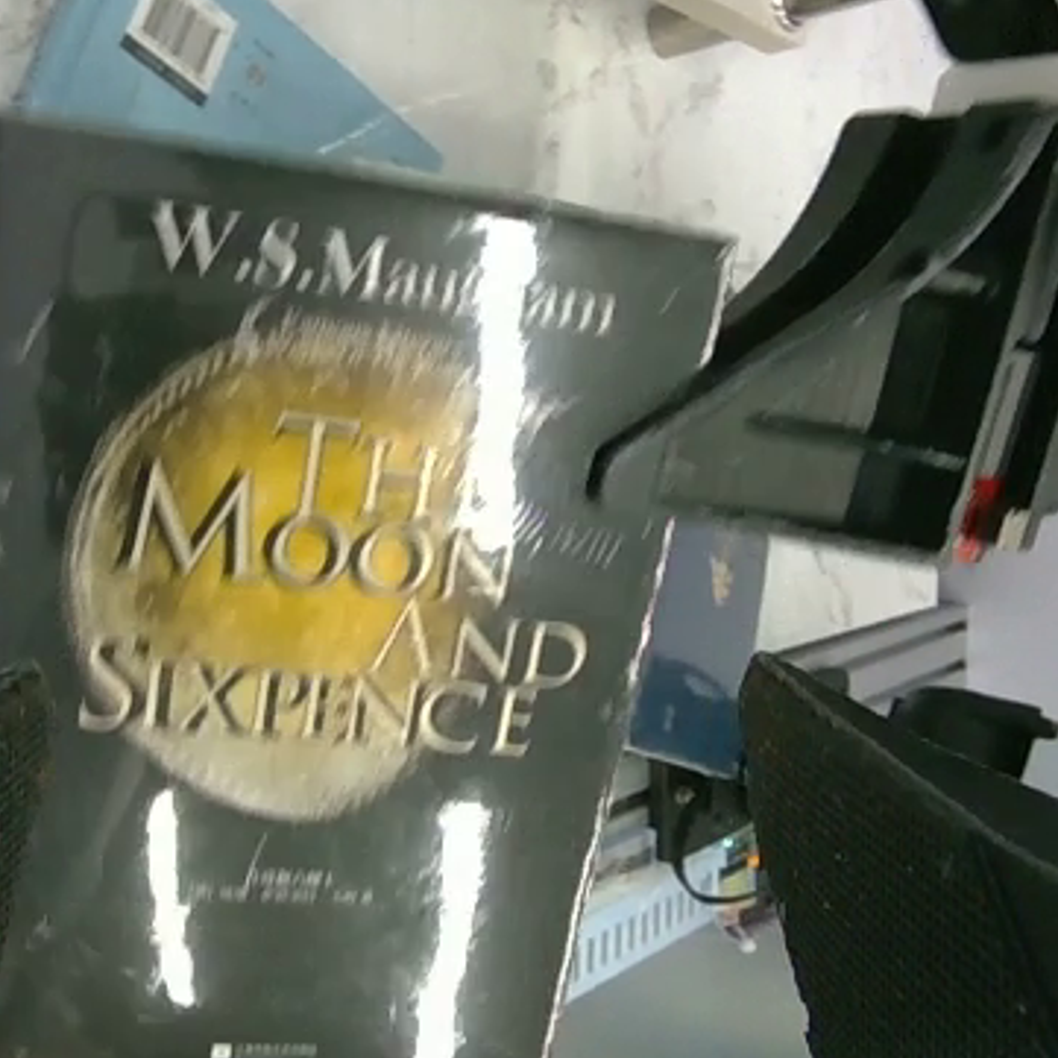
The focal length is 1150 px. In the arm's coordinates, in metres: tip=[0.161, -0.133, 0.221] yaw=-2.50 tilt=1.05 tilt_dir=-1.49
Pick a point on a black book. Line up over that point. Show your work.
Black book: pixel (326, 619)
Spot straight below the gripper: (12, 605)
Offset right in the picture: about 0.058 m
Offset up in the picture: about -0.006 m
Picture right, in the arm's axes = (cos(yaw), sin(yaw)) = (cos(-2.50), sin(-2.50)) = (-0.801, -0.598)
Picture up, in the arm's axes = (-sin(yaw), cos(yaw)) = (0.598, -0.801)
Move = offset right * picture right + offset up * picture up = 0.058 * (-0.801, -0.598) + (-0.006) * (0.598, -0.801) = (-0.050, -0.030) m
New position = tip + move = (0.161, -0.133) + (-0.050, -0.030) = (0.111, -0.163) m
Distance to move = sqrt((-0.050)^2 + (-0.030)^2) = 0.058 m
Lined up to begin with (within 0.02 m)? 0.058 >= 0.02, so no
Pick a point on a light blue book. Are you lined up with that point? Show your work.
Light blue book: pixel (121, 89)
Spot straight below the gripper: (12, 605)
Offset right in the picture: about 0.077 m
Offset up in the picture: about 0.141 m
Picture right, in the arm's axes = (cos(yaw), sin(yaw)) = (cos(-2.50), sin(-2.50)) = (-0.801, -0.598)
Picture up, in the arm's axes = (-sin(yaw), cos(yaw)) = (0.598, -0.801)
Move = offset right * picture right + offset up * picture up = 0.077 * (-0.801, -0.598) + 0.141 * (0.598, -0.801) = (0.023, -0.159) m
New position = tip + move = (0.161, -0.133) + (0.023, -0.159) = (0.184, -0.292) m
Distance to move = sqrt(0.023^2 + (-0.159)^2) = 0.161 m
Lined up (within 0.02 m)? 0.161 >= 0.02, so no
